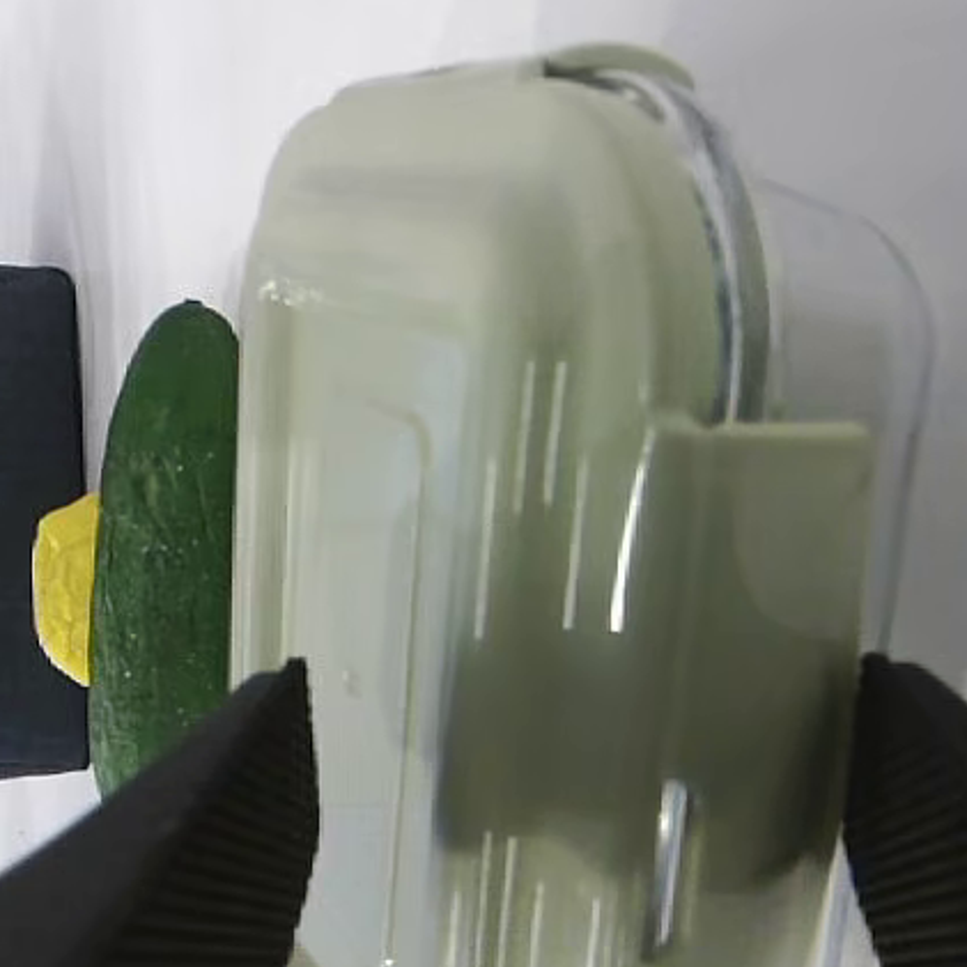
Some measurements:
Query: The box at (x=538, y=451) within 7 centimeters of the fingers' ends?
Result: Yep.
